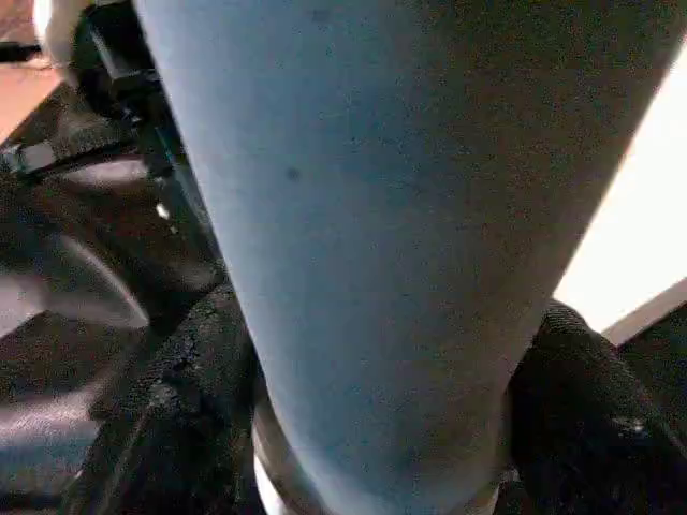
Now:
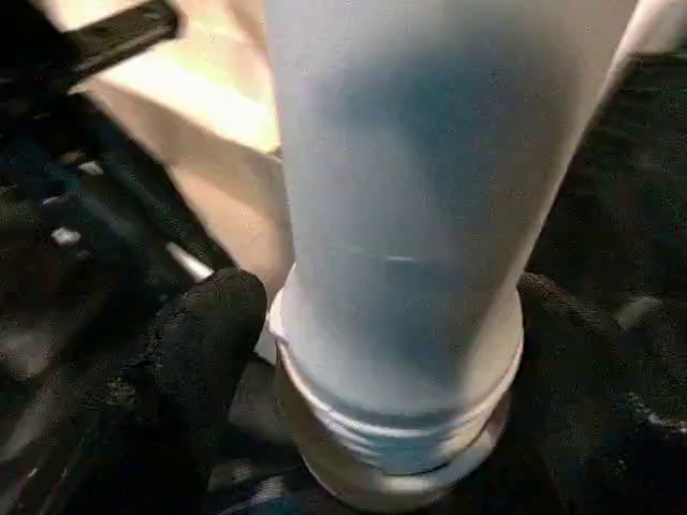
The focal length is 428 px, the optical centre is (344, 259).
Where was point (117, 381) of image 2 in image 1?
on the gripper
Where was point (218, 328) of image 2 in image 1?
on the gripper
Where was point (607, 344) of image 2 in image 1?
on the gripper
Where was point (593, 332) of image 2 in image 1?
on the gripper
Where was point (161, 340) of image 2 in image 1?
on the gripper
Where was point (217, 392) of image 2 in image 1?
on the gripper
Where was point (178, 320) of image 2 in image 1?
on the gripper
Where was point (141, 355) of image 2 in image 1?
on the gripper
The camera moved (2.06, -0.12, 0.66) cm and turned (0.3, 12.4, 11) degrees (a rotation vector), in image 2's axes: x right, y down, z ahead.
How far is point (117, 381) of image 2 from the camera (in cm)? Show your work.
Same point in image 1: it moves with the camera, so can't triangulate
Depth ~ 6.2 cm
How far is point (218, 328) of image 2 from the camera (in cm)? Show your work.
Same point in image 1: it moves with the camera, so can't triangulate
Depth ~ 7.7 cm
